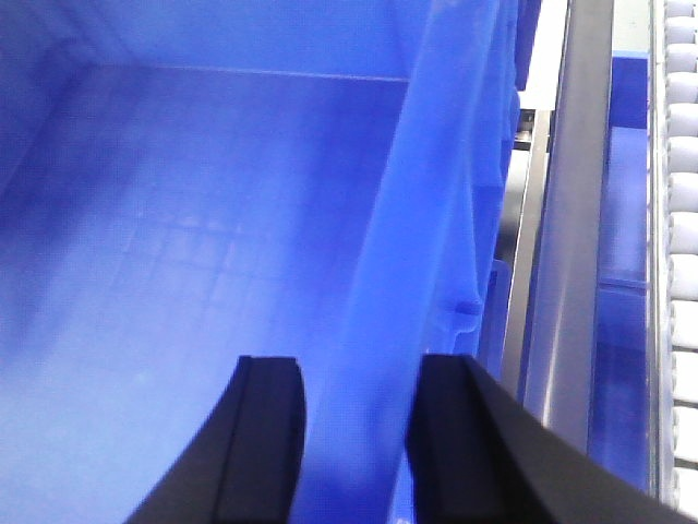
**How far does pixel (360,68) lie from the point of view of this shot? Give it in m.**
I'd estimate 0.328 metres.

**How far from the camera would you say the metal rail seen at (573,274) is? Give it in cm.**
It's 32.0 centimetres away.

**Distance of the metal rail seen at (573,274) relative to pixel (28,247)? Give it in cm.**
My estimate is 33.3 centimetres.

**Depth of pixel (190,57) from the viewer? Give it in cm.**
Roughly 36.0 centimetres.

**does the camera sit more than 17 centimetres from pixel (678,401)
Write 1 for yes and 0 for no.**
1

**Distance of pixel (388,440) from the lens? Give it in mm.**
It's roughly 107 millimetres from the lens.

